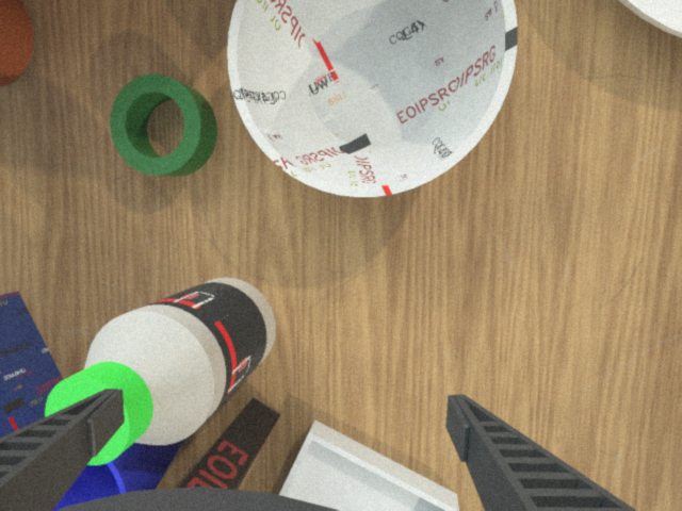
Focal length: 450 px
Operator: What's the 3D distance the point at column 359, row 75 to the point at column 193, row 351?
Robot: 149 mm
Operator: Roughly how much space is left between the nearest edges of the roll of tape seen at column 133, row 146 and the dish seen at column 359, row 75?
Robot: 33 mm
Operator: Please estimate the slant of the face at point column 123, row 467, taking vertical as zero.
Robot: 5°
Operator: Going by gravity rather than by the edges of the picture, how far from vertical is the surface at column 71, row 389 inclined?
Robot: 90°
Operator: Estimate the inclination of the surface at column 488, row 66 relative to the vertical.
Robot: 21°
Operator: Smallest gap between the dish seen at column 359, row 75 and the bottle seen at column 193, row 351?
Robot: 67 mm
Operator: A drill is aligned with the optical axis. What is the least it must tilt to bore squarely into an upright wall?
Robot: 78°
